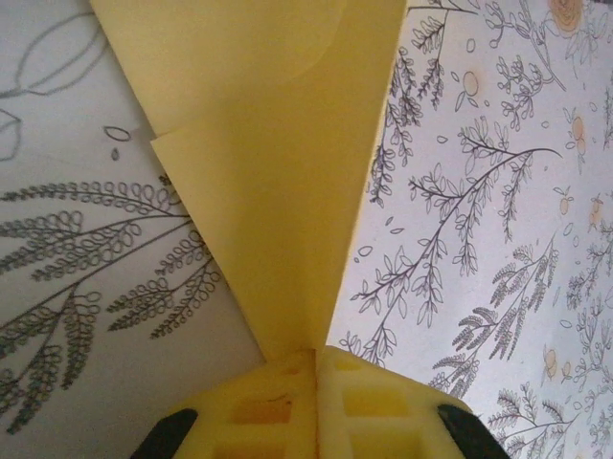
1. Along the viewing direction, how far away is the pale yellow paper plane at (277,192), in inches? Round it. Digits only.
3
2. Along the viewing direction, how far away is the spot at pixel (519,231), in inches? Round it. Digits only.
6
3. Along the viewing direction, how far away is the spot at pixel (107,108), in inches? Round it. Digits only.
3
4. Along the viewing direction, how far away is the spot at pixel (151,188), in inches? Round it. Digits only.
3
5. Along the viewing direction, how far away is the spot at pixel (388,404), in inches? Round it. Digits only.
3
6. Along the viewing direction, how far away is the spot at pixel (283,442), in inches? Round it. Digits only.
2
